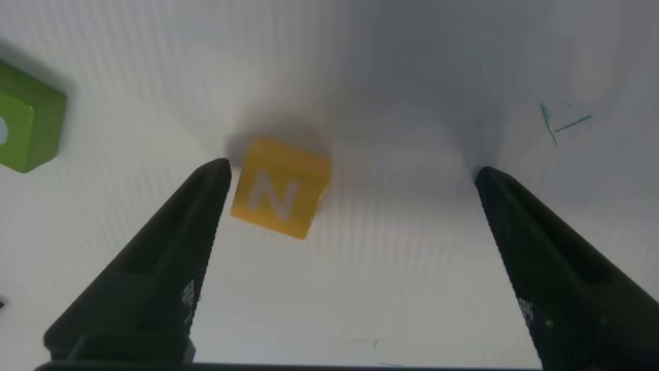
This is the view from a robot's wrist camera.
Would you mind estimating how wide the block at x=284, y=175 is? Reply in plain English.
Roughly 2.8 centimetres.
